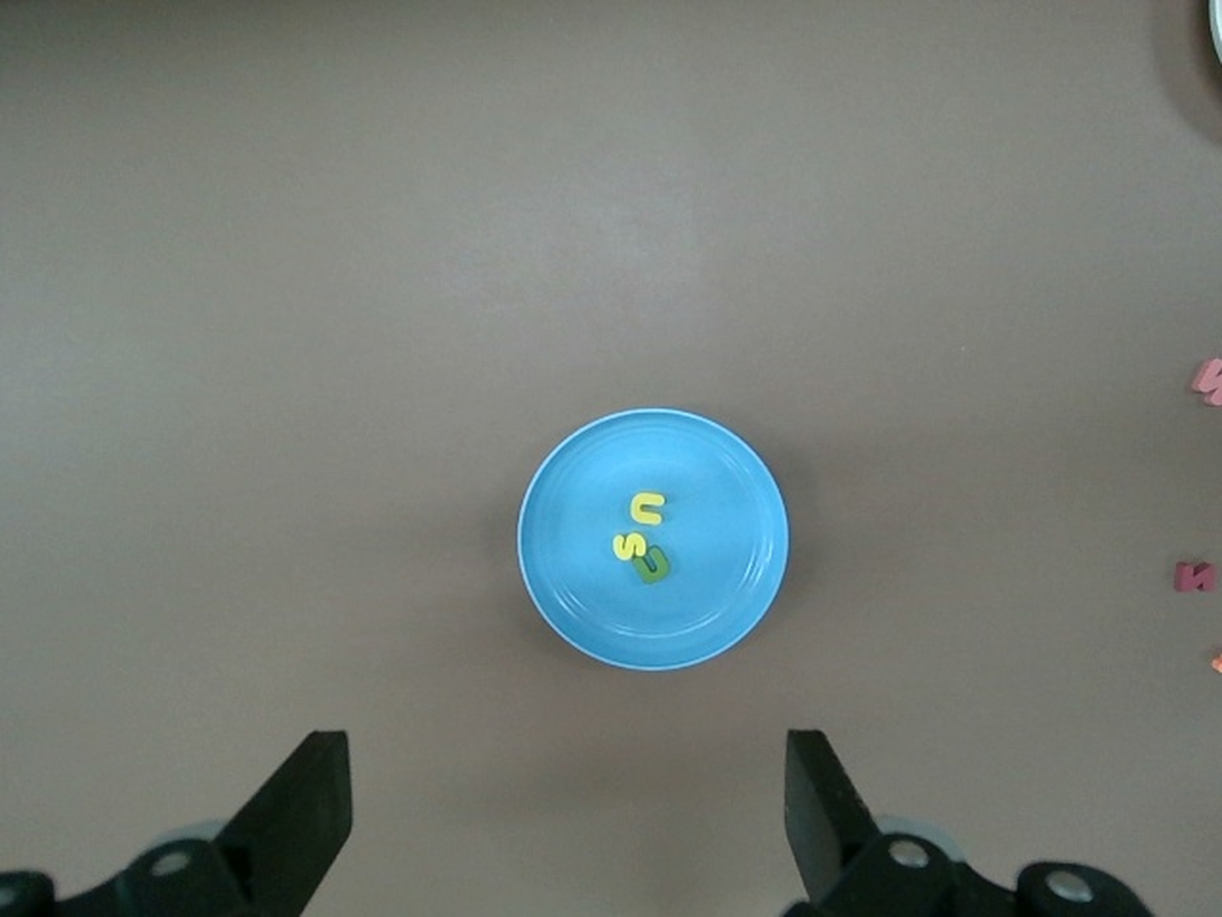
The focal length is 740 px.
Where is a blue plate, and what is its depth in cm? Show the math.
Position in the image: (673, 606)
Endpoints: (518, 539), (787, 539)
Span in pixels = 787 - 518 = 269 px
Actual span: about 19.6 cm
Depth = focal length * actual span / span in pixels = 740 * 19.6 / 269 = 53.9 cm
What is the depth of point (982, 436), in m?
0.55
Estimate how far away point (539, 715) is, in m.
0.59
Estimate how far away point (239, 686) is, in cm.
58.5
